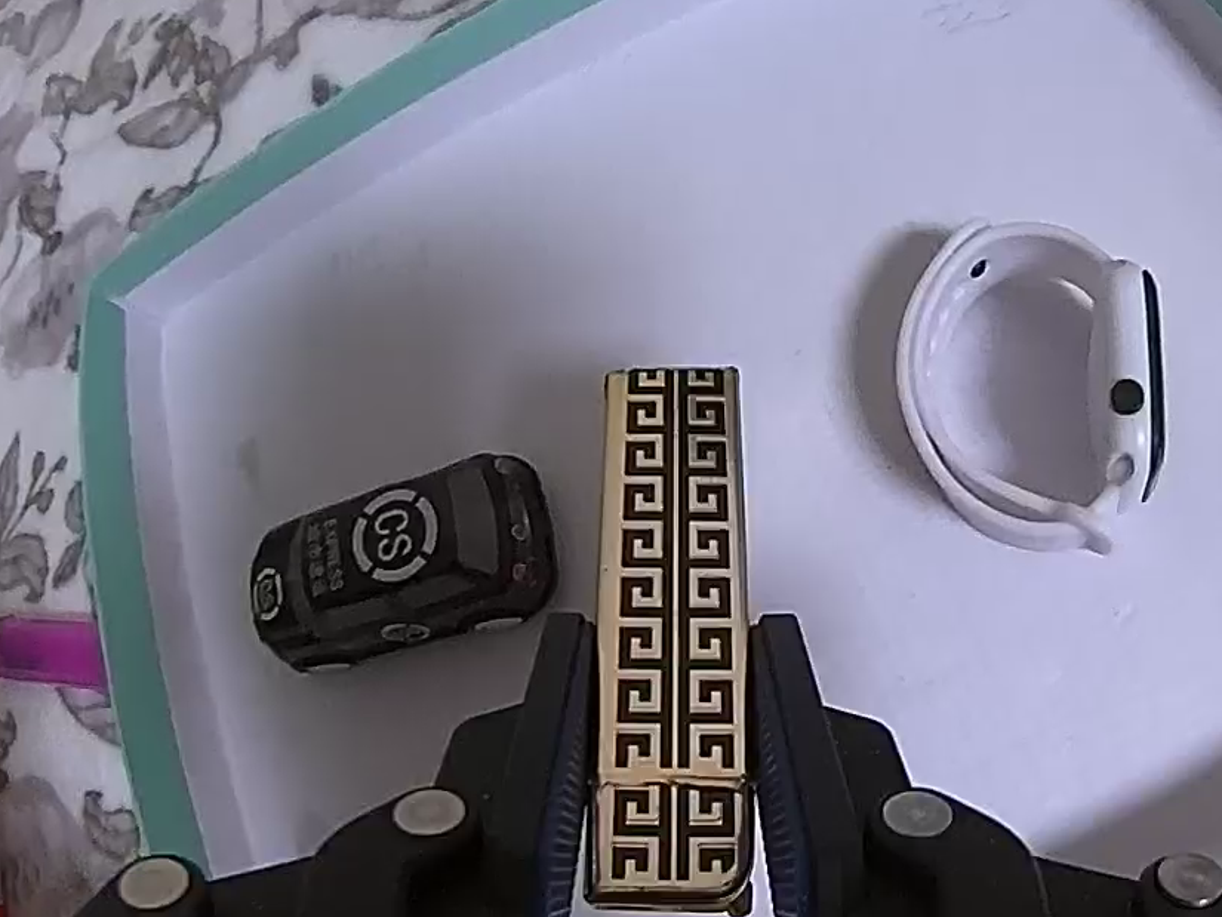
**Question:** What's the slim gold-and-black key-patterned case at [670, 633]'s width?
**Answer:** around 0.020 meters

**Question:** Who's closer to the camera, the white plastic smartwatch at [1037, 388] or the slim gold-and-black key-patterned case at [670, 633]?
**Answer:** the slim gold-and-black key-patterned case

